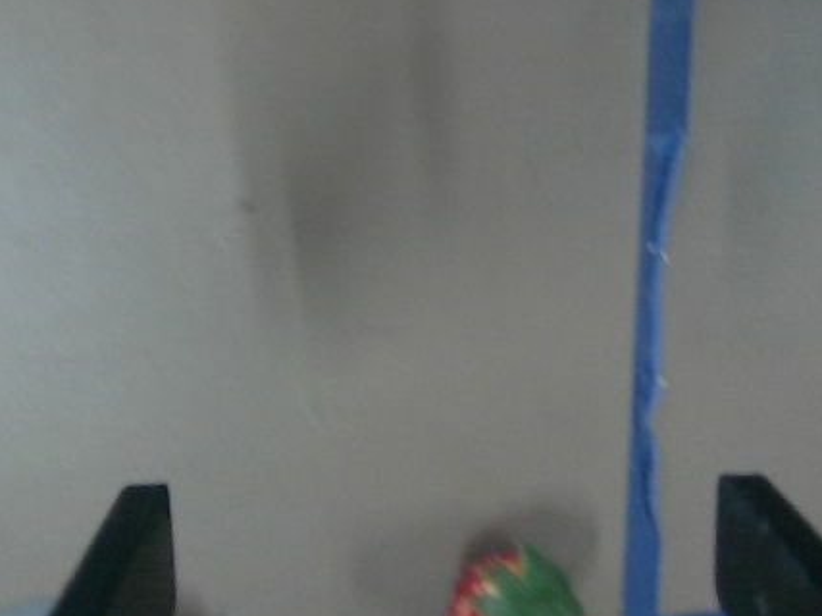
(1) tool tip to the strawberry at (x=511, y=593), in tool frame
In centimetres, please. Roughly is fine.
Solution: 2 cm right, 5 cm down, 6 cm forward
